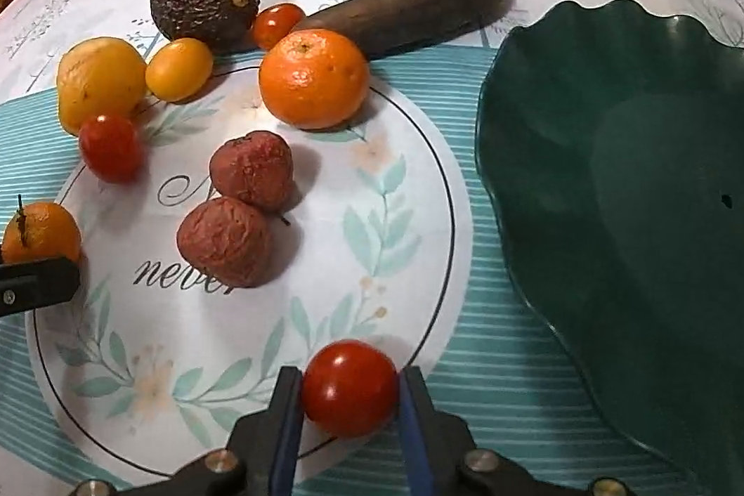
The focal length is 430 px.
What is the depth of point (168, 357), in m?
0.143
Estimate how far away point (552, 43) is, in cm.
15.8
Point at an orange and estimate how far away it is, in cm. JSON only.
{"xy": [42, 230], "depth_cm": 14.2}
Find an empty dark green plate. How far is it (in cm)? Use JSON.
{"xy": [698, 241], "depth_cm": 12.6}
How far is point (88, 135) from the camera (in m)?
0.162
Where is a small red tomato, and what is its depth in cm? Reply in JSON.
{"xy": [348, 395], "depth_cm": 10.7}
